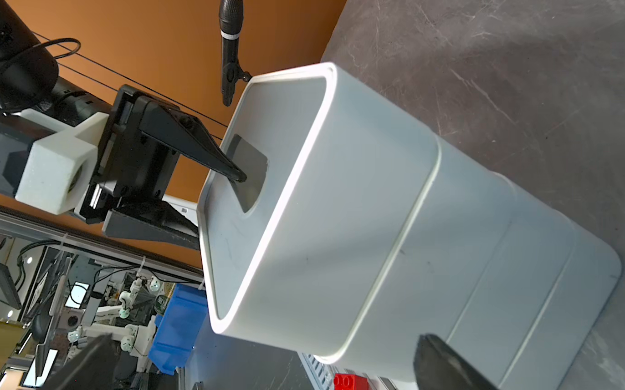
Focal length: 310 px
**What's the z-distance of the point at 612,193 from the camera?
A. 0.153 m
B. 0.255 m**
B.

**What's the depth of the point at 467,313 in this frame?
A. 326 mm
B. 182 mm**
B.

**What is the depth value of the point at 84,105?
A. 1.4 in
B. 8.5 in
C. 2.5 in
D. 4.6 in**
B.

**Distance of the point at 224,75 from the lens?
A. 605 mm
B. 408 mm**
A.

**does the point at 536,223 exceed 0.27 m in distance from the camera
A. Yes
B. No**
B.

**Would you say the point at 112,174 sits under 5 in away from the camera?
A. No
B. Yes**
A.

